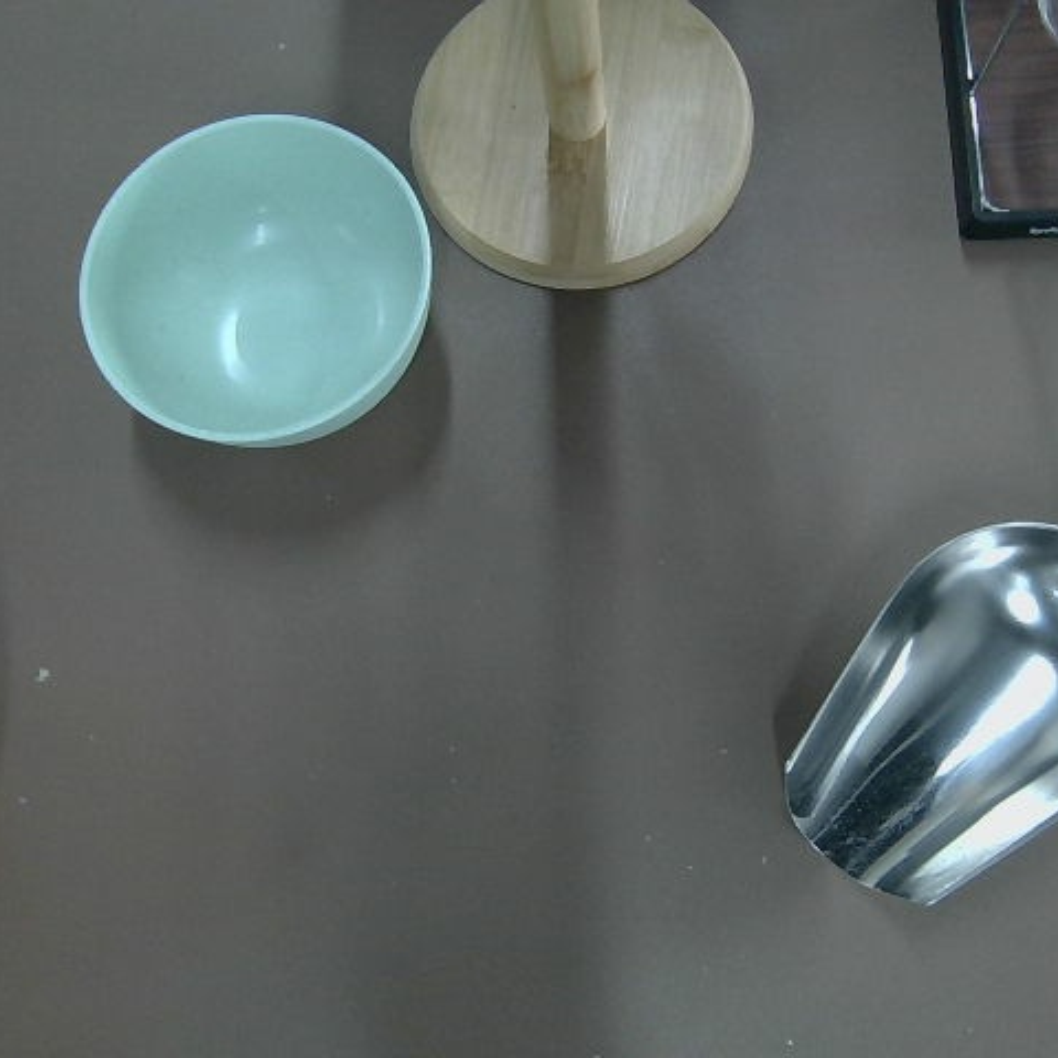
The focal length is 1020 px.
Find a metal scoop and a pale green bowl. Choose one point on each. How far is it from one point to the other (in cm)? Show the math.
Metal scoop: pixel (981, 704), depth ≈ 37.0 cm
Pale green bowl: pixel (256, 276), depth ≈ 42.9 cm
Gap across the image ≈ 33.0 cm
Depth gap = 42.9 − 37.0 = 5.9 cm
Straight-line distance = √(gap across the image² + depth gap²) = √(33.0² + 5.9²) = 33.5 cm
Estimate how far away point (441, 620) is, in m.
0.41
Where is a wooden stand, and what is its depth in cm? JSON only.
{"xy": [580, 133], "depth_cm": 43.2}
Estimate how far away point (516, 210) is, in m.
0.43
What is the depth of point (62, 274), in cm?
45.1
